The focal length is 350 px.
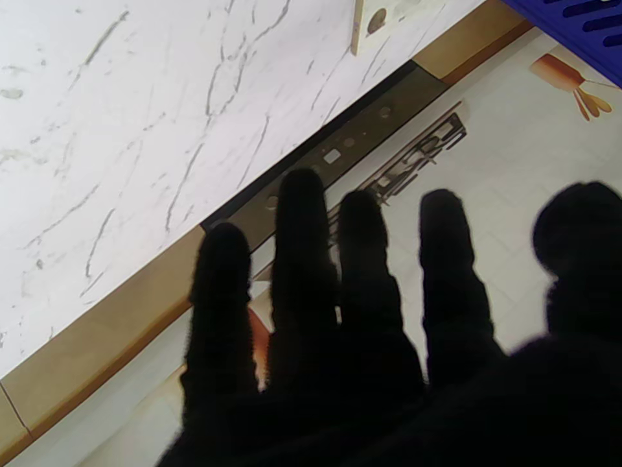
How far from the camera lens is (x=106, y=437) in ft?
1.637

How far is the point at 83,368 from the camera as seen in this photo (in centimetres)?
52.5

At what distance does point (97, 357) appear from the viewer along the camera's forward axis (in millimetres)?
531

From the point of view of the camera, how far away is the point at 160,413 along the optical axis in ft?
1.675

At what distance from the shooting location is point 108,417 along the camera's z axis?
1.662ft

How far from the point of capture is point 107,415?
19.99 inches

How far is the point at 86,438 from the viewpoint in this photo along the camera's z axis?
0.497 meters

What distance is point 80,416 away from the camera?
0.506 metres

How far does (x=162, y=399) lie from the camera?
51.7 centimetres
